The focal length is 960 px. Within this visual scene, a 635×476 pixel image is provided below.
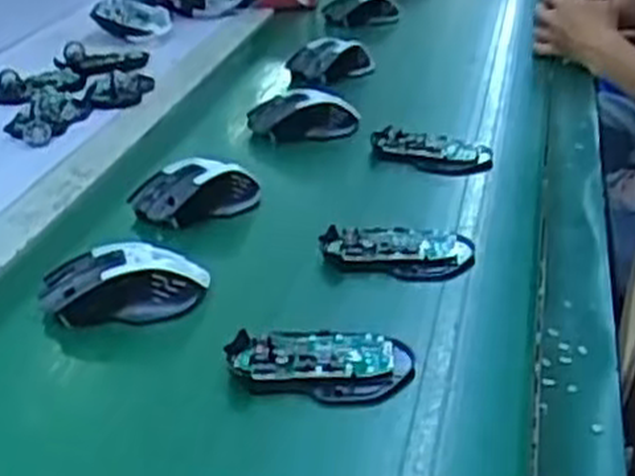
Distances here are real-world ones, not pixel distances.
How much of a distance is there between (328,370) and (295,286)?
133mm

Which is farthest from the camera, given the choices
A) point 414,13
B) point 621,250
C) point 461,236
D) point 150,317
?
point 414,13

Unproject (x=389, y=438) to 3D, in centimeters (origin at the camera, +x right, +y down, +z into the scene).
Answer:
(4.1, 11.4, 54.4)

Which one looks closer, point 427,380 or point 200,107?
point 427,380

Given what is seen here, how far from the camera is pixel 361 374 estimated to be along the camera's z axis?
1.953 ft

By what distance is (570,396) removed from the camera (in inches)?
22.53

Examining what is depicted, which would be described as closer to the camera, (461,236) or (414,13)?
(461,236)

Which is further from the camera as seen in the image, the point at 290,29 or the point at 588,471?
the point at 290,29

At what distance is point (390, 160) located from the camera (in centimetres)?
90.4

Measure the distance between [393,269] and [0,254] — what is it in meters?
0.316

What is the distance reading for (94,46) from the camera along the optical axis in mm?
1255

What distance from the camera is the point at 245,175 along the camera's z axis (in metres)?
0.834

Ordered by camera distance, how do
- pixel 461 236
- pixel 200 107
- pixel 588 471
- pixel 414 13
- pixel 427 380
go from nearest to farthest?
pixel 588 471
pixel 427 380
pixel 461 236
pixel 200 107
pixel 414 13

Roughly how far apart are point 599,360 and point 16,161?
614 millimetres

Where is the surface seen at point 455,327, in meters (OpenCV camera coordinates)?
(0.094, 0.060, 0.647)

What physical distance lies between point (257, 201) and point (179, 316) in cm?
17.6

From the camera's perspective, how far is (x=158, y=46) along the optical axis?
126.5 centimetres

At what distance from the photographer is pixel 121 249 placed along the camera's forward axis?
0.691m

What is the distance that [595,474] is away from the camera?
51.3 centimetres

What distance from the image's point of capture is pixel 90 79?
1.158 m

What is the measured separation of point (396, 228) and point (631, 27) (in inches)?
21.90

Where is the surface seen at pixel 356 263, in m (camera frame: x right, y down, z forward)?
(0.029, 0.019, 0.719)

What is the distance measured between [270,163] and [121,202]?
0.144 metres
